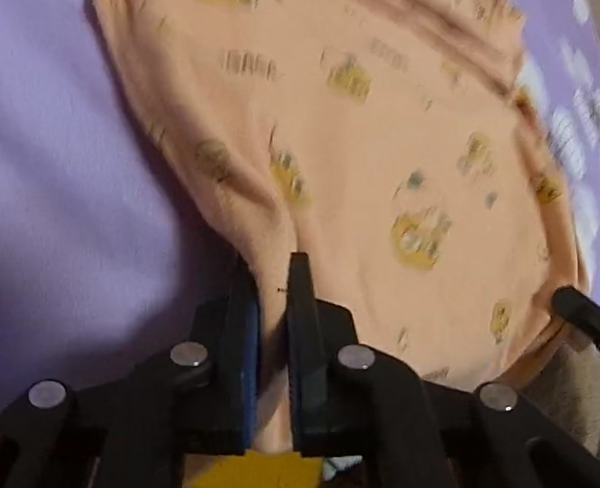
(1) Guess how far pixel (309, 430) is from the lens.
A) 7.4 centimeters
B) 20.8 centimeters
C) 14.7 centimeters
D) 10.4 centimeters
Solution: A)
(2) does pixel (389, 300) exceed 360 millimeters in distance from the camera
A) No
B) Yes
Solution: A)
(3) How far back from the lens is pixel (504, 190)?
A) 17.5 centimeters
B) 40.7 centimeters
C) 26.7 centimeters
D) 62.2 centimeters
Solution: C)
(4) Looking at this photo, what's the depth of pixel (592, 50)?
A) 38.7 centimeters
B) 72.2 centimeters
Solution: B)
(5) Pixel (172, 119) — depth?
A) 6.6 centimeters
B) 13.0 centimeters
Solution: B)
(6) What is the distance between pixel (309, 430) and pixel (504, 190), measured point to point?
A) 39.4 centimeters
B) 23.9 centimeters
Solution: B)
